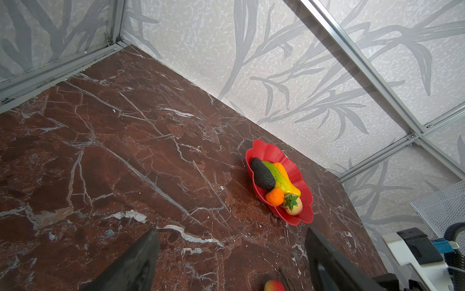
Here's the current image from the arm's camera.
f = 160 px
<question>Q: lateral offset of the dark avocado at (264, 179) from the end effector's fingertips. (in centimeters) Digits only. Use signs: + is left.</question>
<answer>-9.1</answer>
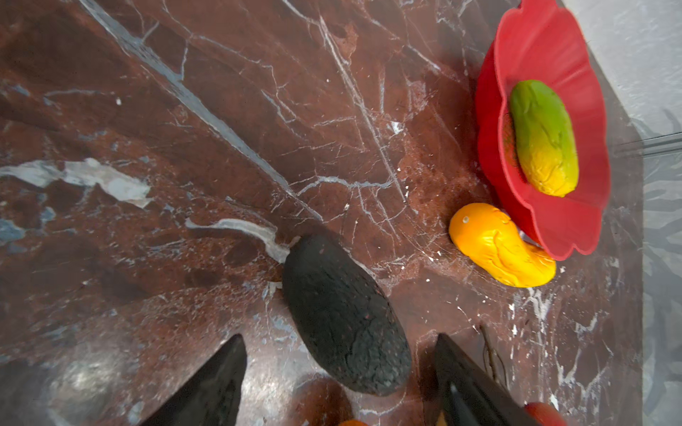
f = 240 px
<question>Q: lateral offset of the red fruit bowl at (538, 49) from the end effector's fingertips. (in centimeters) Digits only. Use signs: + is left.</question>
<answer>-23.0</answer>
